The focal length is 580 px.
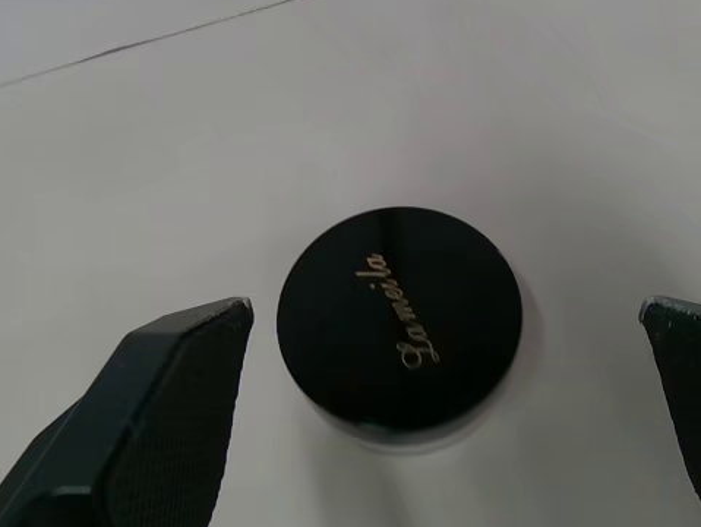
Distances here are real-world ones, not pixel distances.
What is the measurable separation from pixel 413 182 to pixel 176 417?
0.361ft

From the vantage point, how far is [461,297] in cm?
12.3

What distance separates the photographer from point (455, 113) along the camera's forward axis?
6.90 inches

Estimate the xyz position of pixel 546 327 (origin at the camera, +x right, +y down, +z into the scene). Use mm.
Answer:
(47, 15, 135)

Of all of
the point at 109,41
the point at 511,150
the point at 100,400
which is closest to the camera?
the point at 100,400

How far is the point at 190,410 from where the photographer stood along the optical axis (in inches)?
2.90

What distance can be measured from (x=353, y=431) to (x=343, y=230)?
44 mm

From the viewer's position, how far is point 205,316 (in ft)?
0.278

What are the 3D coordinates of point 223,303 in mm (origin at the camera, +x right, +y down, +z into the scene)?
(-20, 6, 95)

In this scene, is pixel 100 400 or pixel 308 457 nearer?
pixel 100 400

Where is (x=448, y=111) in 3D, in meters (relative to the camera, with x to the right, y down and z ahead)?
(0.030, -0.047, 0.176)

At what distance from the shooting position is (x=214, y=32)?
21.0 cm

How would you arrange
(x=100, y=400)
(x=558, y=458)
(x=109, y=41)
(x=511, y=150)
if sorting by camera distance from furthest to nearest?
(x=109, y=41) > (x=511, y=150) > (x=558, y=458) > (x=100, y=400)

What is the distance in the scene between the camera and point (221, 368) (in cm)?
8.5

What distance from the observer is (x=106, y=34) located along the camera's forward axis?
21.8 centimetres

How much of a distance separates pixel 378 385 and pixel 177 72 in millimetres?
140

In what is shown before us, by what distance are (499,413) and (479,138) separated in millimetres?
83

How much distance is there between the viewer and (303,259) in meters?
0.129

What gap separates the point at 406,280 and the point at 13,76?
17.3cm

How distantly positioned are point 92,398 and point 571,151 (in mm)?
142

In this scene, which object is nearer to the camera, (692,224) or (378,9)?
(692,224)

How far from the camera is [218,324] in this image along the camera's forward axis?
0.279 feet

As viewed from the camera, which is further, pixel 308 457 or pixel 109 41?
pixel 109 41
